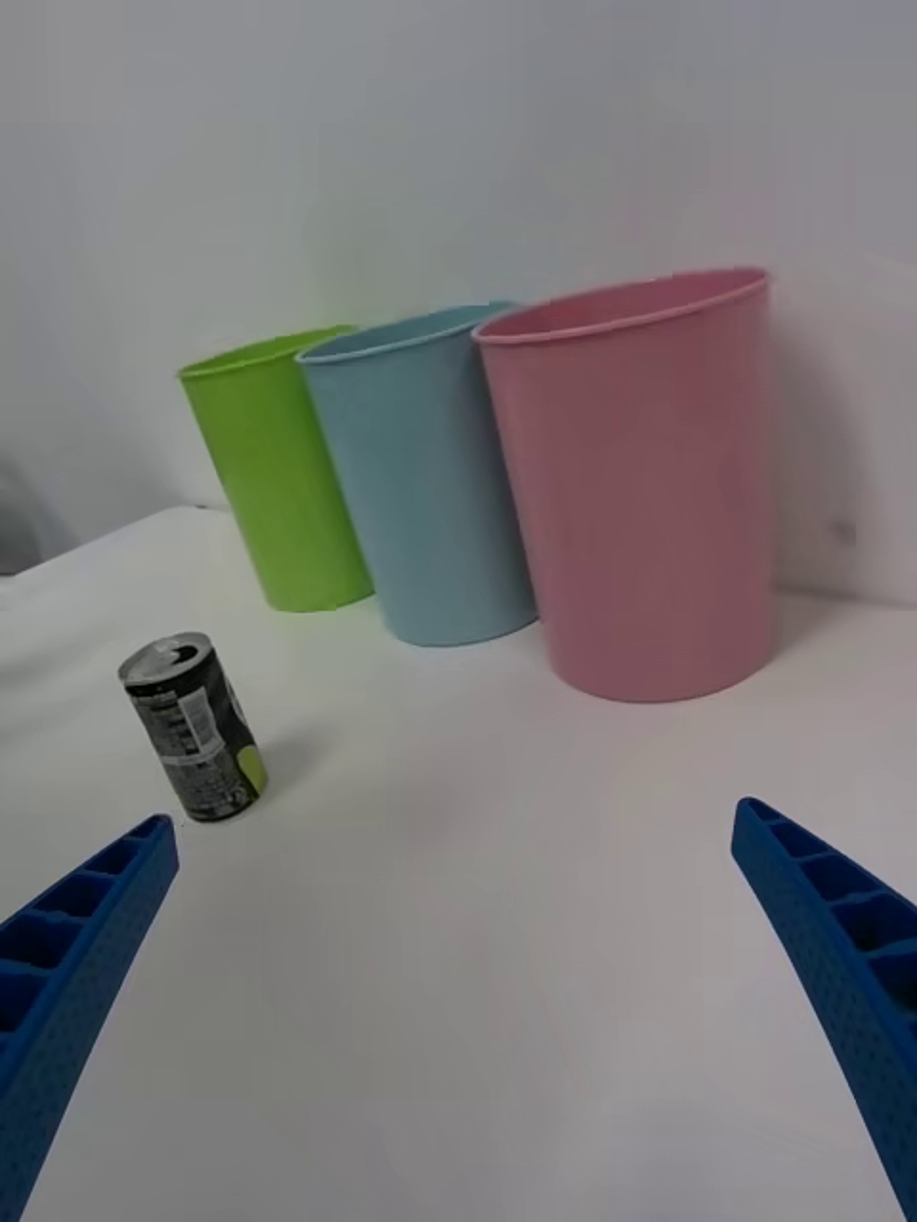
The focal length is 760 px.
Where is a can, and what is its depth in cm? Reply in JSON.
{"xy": [193, 728], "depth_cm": 41.2}
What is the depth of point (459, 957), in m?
0.32
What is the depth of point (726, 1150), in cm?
23.7
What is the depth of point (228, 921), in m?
0.37
